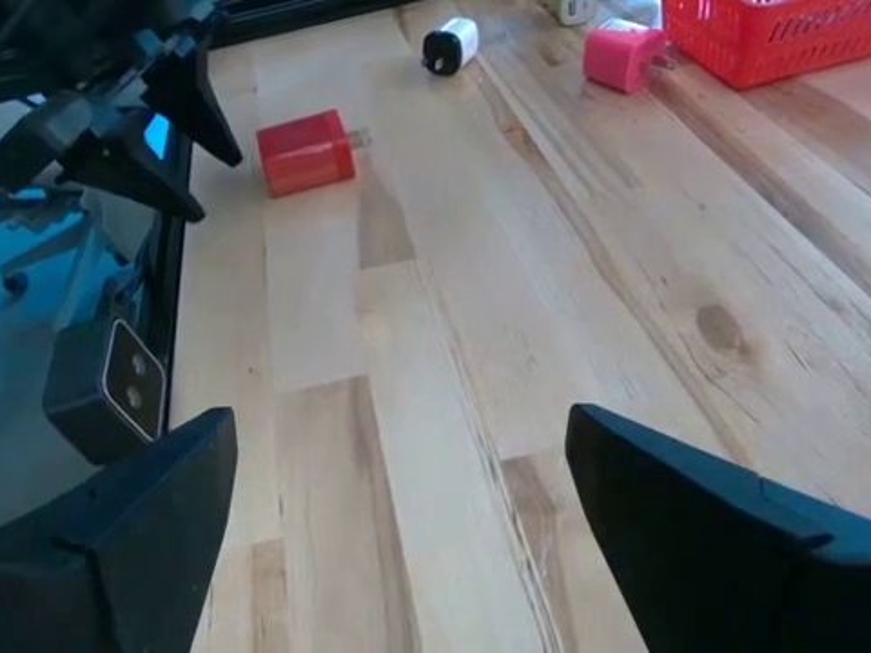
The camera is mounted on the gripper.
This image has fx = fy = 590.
**Question:** Considering only the image's vertical axis, to reach the basket at pixel (x=759, y=42), which way does the red block at pixel (x=303, y=146) need to move?
Options: up | down
**Answer:** up

**Question:** Toward which side of the photo does the red block at pixel (x=303, y=146) have to be moved to sit in line with the gripper?
Options: left | right
**Answer:** right

**Question:** Given that the red block at pixel (x=303, y=146) won't move, must the basket at pixel (x=759, y=42) go left or right to reach it?
Options: left | right
**Answer:** left

